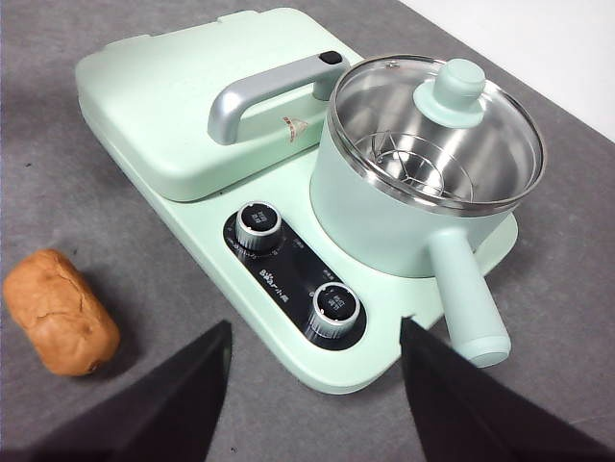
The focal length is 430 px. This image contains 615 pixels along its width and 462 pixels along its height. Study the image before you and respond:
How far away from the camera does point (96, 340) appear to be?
286 millimetres

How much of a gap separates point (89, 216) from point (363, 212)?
0.809ft

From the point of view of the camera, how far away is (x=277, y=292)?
310mm

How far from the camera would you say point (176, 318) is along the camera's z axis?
343 millimetres

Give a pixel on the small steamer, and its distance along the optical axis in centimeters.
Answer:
(385, 218), 29.1 centimeters

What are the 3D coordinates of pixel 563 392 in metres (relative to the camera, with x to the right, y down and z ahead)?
(0.210, 0.138, 0.369)

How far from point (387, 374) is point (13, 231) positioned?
1.080 feet

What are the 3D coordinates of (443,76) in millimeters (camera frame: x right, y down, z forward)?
(82, -98, 279)

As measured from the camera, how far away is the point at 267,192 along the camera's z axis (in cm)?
36.5

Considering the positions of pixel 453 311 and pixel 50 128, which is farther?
pixel 50 128

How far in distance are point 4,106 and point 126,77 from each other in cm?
17.6

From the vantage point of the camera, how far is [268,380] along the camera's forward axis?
1.074 ft

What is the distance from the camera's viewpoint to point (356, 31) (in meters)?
0.675

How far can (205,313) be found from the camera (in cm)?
35.0

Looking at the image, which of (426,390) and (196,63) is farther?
(196,63)

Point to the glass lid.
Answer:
(436, 131)

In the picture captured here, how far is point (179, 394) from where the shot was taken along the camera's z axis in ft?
0.279

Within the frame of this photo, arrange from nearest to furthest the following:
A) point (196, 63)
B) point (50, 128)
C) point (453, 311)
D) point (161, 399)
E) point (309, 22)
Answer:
point (161, 399) → point (453, 311) → point (196, 63) → point (50, 128) → point (309, 22)

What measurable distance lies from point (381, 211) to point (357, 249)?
0.171 feet
